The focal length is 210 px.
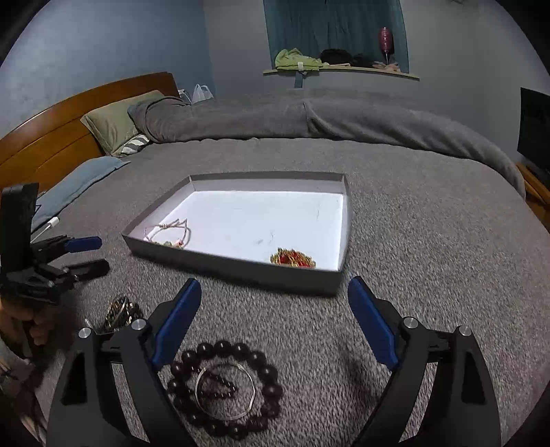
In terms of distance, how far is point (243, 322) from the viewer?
0.168m

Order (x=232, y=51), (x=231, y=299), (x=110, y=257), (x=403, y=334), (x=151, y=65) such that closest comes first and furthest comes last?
(x=403, y=334) < (x=231, y=299) < (x=110, y=257) < (x=151, y=65) < (x=232, y=51)

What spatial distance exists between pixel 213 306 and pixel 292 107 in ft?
2.272

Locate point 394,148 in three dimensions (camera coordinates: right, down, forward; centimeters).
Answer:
(33.9, -21.5, 48.7)

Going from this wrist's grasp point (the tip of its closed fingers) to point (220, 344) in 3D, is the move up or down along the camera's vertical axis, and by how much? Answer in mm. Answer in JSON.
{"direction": "down", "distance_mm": 56}

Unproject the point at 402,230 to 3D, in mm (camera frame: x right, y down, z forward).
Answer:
(164, 6, 231)

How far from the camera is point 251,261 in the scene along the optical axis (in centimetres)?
18.1

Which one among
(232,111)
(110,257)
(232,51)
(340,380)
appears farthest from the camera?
(232,51)

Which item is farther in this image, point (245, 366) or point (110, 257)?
point (110, 257)

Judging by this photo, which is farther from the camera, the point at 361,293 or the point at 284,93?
the point at 284,93

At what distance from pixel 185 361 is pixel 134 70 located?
6.613 ft

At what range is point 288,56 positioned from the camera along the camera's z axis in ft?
5.600

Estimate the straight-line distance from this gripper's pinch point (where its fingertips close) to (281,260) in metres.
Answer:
0.086

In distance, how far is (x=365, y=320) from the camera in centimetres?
8.6

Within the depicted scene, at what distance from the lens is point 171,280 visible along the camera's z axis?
8.49 inches

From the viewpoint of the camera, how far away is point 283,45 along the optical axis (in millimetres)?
1732

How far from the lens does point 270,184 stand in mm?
347

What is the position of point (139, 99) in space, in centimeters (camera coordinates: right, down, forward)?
(-95.7, -91.2, 110.1)

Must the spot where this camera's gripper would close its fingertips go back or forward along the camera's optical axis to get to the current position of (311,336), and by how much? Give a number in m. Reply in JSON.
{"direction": "forward", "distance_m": 0.020}

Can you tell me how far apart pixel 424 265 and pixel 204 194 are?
0.372 metres

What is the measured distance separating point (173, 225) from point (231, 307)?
0.188 meters

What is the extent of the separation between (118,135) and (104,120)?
0.177m

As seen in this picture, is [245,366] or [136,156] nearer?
[245,366]

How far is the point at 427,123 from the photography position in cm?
44.7

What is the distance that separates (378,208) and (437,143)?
422 mm

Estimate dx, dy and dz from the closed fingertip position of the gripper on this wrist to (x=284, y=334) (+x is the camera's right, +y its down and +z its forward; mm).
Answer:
(9, 51, 25)

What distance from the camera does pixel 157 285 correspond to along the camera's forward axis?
0.212 metres
